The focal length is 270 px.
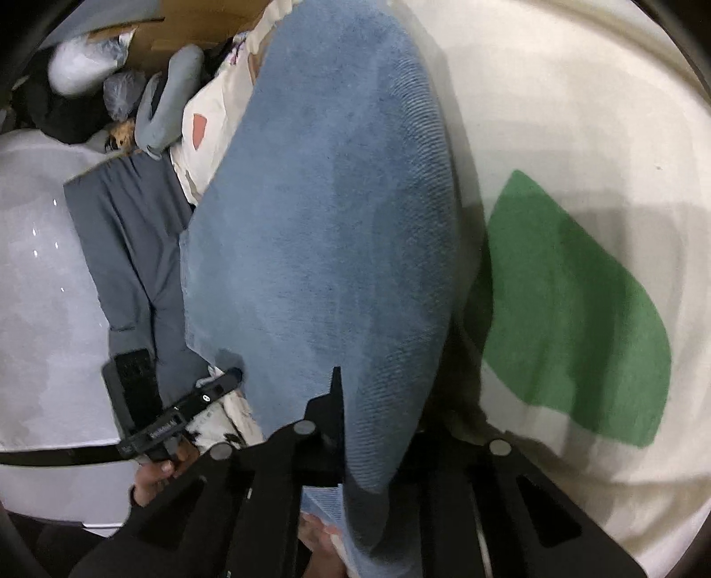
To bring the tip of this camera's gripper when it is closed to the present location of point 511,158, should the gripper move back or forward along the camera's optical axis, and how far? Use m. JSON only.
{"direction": "back", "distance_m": 0.077}

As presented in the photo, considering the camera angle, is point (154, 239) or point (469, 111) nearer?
point (469, 111)

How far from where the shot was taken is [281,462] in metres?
0.060

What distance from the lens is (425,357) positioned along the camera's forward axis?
74 mm

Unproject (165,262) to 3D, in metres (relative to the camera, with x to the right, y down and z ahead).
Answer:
(-0.532, -0.102, 0.620)

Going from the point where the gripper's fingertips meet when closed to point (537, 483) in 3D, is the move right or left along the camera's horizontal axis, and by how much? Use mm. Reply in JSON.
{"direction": "right", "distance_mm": 48}

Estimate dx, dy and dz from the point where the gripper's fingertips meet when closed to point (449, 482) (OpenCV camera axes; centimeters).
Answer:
(2.2, 0.9, -7.6)

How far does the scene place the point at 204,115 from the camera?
35.3 centimetres

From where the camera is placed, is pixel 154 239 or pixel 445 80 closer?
pixel 445 80

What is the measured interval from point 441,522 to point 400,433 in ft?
0.110

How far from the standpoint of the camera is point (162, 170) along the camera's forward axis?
0.516 metres

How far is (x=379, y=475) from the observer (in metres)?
0.071

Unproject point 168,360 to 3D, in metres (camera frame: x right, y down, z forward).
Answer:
(-0.596, 0.194, 0.698)

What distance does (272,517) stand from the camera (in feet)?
0.134

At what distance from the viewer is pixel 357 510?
0.073m

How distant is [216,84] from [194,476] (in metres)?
0.559

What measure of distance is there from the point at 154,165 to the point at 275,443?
76.8 cm

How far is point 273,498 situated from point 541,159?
9.6 centimetres

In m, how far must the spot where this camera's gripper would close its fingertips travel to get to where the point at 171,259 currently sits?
0.729

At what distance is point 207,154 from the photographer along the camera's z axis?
38.3cm

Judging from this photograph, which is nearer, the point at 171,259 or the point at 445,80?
the point at 445,80

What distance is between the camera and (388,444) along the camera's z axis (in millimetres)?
73

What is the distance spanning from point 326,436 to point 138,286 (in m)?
0.810

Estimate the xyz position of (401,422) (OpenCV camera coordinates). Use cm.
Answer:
(1.4, 3.7, 7.5)
